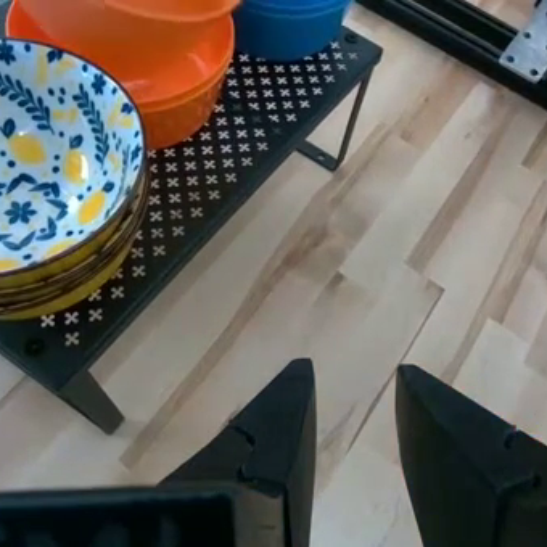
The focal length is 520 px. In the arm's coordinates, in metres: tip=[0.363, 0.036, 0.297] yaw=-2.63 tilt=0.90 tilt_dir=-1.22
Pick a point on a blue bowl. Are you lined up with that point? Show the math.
Blue bowl: at (280, 37)
Going straight down, the gripper lands at: (245, 532)
Gap right in the picture ≈ -0.012 m (as if seen from straight overhead; perspective puts the point's pixel right of the landing spot)
Gap up in the picture ≈ 0.274 m
Picture right, in the arm's axes = (cos(yaw), sin(yaw)) = (cos(-2.63), sin(-2.63)) = (-0.872, -0.490)
Picture up, in the arm's axes = (-sin(yaw), cos(yaw)) = (0.490, -0.872)
Move = gap right * picture right + gap up * picture up = -0.012 * (-0.872, -0.490) + 0.274 * (0.490, -0.872) = (0.145, -0.233) m
Target = tip + move = (0.363, 0.036) + (0.145, -0.233) = (0.508, -0.197) m
Length of the move = sqrt(0.145^2 + (-0.233)^2) = 0.274 m
Lined up (within 0.02 m)? 0.274 >= 0.02, so no
